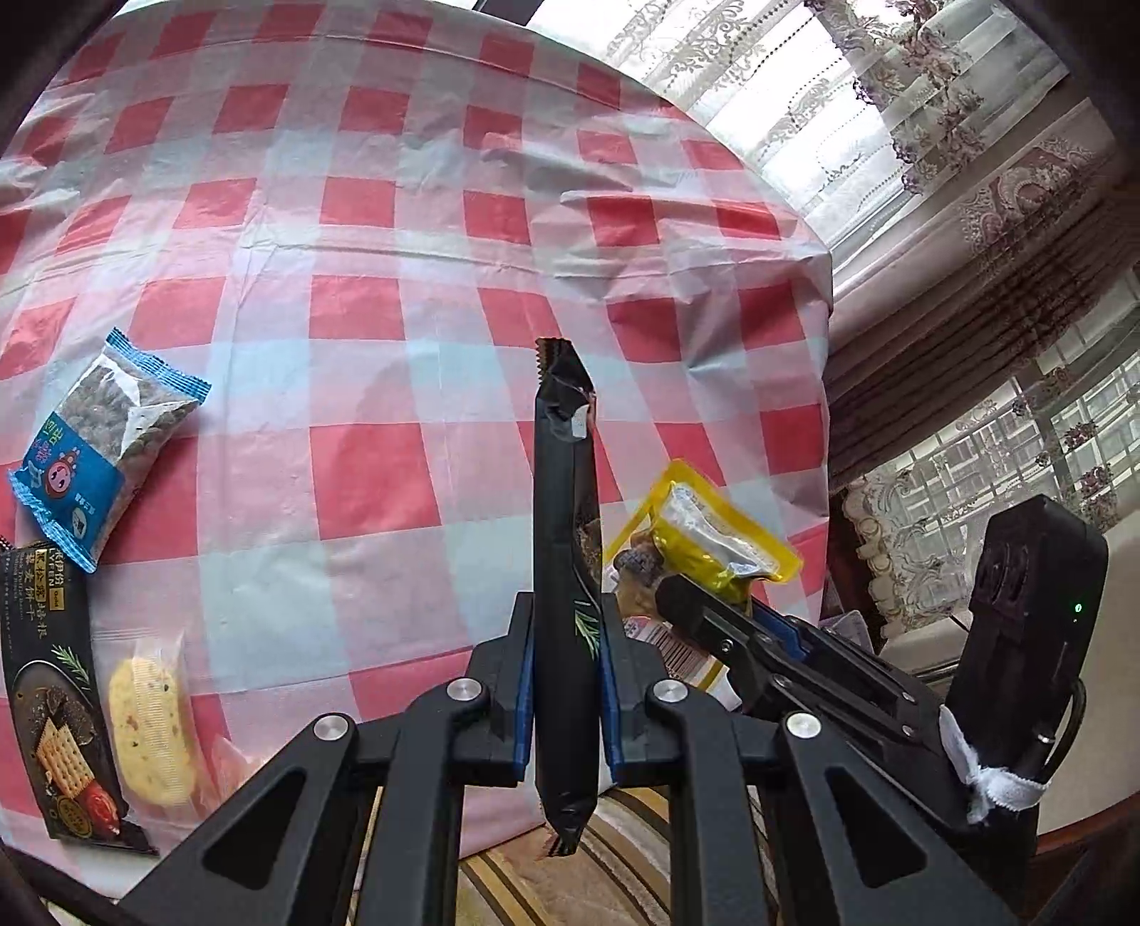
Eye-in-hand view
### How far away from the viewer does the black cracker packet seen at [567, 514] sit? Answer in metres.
The range from the camera to the black cracker packet seen at [567, 514] is 0.102 metres.

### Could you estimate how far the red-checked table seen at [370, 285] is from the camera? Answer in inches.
The estimated depth of the red-checked table seen at [370, 285] from the camera is 8.9 inches.

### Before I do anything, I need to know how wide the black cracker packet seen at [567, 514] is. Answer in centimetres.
The width of the black cracker packet seen at [567, 514] is 1.5 centimetres.

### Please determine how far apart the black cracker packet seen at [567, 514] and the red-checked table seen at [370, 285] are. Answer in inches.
The red-checked table seen at [370, 285] lies at a distance from the black cracker packet seen at [567, 514] of about 8.5 inches.

